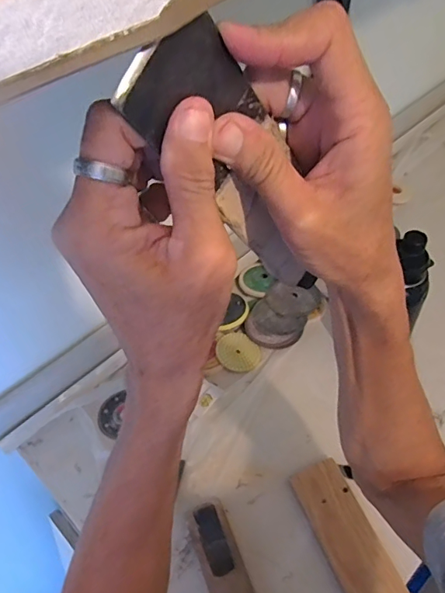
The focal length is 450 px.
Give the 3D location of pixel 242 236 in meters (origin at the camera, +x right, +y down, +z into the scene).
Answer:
(0.011, -0.031, 0.248)

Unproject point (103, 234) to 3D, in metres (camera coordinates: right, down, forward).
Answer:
(-0.046, -0.023, 0.184)

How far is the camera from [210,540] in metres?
0.552

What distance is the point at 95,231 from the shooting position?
7.24 inches

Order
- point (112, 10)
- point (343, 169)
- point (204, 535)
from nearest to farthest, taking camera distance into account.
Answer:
point (112, 10), point (343, 169), point (204, 535)

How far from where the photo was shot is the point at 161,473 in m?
0.242

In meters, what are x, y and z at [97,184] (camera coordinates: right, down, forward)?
(-0.047, -0.042, 0.182)

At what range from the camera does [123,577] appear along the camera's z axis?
10.04 inches

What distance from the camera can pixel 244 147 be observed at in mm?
209

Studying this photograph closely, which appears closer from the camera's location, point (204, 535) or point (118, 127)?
point (118, 127)

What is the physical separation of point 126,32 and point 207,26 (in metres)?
0.035

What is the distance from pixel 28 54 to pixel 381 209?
155 mm

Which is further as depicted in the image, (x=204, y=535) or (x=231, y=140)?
(x=204, y=535)

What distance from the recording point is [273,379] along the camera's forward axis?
76.0 cm

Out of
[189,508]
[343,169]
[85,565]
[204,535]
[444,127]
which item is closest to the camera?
[343,169]

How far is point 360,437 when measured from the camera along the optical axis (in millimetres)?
347

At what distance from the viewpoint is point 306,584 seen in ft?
1.784

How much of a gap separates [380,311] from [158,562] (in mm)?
208

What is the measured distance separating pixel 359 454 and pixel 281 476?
0.314 metres

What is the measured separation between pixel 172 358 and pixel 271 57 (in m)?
0.130

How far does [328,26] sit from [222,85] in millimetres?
46

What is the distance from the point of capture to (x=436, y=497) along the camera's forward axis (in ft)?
1.095

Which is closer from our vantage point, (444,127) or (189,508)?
(189,508)
